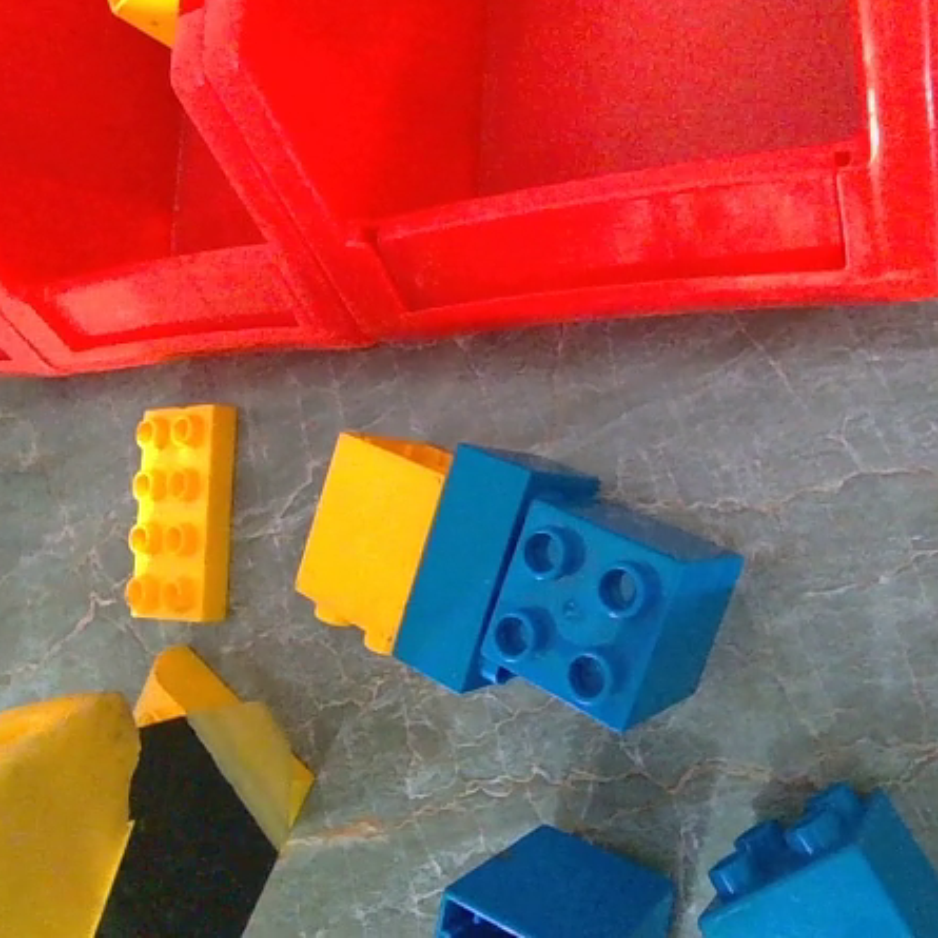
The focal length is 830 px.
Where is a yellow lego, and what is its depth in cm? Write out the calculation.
Location: (188, 443)
Opposite edges: (175, 618), (186, 410)
Span in pixels = √((186 − 175)² + (618 − 410)²) = 208 px
True span ≈ 6.1 cm
Distance from the camera = focal length × true span ÷ span in pixels = 830 × 6.1 ÷ 208 = 24.3 cm
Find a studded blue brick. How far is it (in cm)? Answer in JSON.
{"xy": [553, 886], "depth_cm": 15.7}
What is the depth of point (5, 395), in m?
0.314
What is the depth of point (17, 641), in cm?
29.3
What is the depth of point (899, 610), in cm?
15.6
